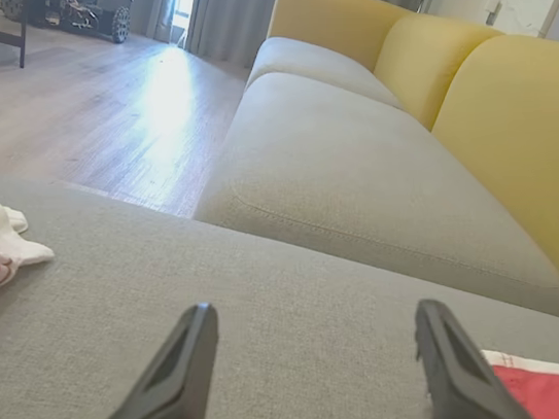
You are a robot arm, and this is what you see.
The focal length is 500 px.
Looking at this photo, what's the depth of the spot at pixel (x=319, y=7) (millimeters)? About 2856 mm from the camera.
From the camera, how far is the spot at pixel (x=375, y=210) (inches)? The spot at pixel (x=375, y=210) sits about 28.2 in away.
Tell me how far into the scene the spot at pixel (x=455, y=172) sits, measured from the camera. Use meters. Maybe 1.052 m.
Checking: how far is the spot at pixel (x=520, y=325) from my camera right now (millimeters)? 457 mm or so.
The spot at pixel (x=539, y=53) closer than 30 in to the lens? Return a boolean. False
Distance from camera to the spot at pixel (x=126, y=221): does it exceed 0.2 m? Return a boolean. True
